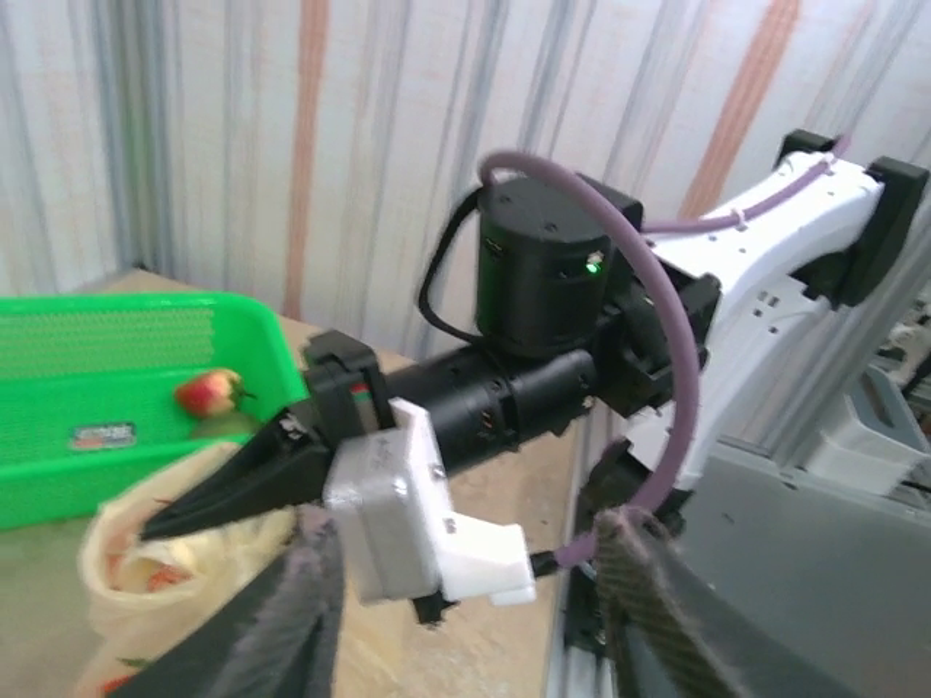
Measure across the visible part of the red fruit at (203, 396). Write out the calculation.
True span ≈ 6.8 cm
Opposite edges: (182, 406), (242, 381)
Apparent span = √((242 − 182)² + (406 − 381)²) = 65 px
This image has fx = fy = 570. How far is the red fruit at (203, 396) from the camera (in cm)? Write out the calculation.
Depth = focal length × true span ÷ apparent span = 570 × 6.8 ÷ 65 = 59.6 cm
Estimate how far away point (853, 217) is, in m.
0.374
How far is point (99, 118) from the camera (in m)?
0.770
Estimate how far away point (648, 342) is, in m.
0.293
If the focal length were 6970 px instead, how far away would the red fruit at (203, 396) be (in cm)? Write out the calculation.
Depth = focal length × true span ÷ apparent span = 6970 × 6.8 ÷ 65 = 729.2 cm
